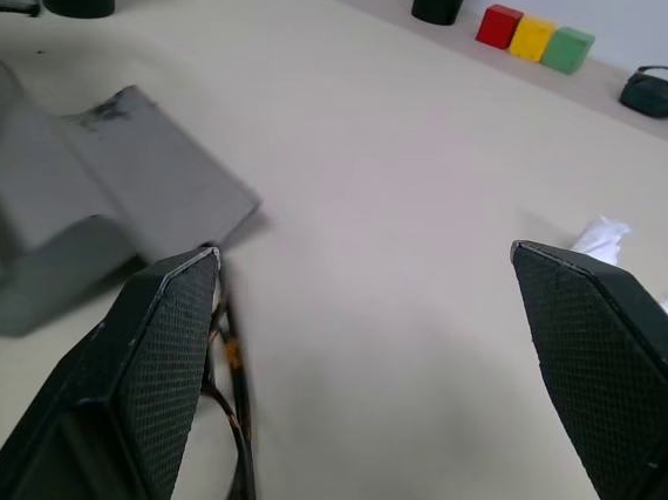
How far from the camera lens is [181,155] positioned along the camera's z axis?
0.800ft

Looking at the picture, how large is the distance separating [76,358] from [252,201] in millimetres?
174

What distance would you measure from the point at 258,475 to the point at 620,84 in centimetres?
63.1

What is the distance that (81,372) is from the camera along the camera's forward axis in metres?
0.059

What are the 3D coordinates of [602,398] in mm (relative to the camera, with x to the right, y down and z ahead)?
(41, 23, 72)

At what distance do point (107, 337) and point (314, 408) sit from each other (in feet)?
0.396

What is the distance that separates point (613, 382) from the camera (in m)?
0.069

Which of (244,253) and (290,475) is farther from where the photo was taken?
(244,253)

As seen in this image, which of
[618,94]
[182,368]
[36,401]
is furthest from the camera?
[618,94]

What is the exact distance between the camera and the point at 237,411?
0.545 ft

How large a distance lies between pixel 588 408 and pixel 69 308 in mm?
181

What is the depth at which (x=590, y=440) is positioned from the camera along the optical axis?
0.075 m

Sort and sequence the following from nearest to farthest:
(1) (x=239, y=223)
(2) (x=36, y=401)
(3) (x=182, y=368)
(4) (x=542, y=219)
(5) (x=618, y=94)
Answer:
1. (2) (x=36, y=401)
2. (3) (x=182, y=368)
3. (1) (x=239, y=223)
4. (4) (x=542, y=219)
5. (5) (x=618, y=94)

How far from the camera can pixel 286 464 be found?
0.157m

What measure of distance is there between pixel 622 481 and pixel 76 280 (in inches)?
7.14

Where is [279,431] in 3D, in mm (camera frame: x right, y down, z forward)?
(-19, 64, 164)

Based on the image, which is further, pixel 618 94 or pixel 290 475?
pixel 618 94

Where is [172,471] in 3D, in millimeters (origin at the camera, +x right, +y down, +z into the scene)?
(-26, 35, 74)

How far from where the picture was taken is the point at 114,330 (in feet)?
0.212

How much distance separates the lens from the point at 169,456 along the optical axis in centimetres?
7.2

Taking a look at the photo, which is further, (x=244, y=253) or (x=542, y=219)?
(x=542, y=219)

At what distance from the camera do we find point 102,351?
62 millimetres

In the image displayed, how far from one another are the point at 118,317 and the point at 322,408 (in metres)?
0.120
